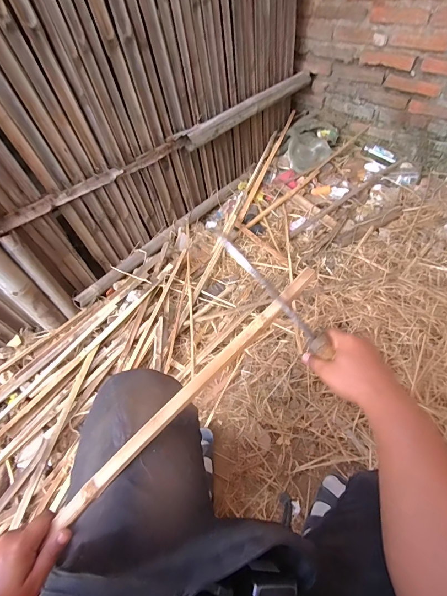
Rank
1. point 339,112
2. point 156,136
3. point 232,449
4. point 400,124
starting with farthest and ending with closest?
point 339,112
point 400,124
point 156,136
point 232,449

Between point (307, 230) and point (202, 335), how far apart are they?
571 mm

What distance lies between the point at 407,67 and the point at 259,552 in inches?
62.43

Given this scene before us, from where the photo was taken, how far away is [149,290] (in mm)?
1036

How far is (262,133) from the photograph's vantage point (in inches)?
55.72

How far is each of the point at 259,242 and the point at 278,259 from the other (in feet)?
0.38

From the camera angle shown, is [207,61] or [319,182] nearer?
[207,61]

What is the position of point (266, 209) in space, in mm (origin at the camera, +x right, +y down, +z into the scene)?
(176, -362, 1282)

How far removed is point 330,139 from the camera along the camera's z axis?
148.9 cm

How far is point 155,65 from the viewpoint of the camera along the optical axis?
93.9 centimetres

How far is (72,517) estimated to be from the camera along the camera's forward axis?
15.72 inches

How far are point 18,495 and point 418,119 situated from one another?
1838 mm

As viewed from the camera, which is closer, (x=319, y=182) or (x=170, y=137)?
(x=170, y=137)

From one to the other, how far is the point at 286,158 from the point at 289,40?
428 mm

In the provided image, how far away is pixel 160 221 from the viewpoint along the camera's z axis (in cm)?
118.4

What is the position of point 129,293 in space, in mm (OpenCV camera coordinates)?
(-323, -15, 1061)

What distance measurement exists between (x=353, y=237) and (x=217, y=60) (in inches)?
30.34

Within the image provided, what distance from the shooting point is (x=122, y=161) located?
97.9cm

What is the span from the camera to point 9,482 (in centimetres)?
76.2

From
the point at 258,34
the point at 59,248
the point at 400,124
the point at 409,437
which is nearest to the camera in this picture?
the point at 409,437

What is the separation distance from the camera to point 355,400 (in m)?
0.38

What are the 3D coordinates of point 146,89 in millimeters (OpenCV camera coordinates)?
(-232, -629, 952)

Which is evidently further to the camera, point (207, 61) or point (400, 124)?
point (400, 124)
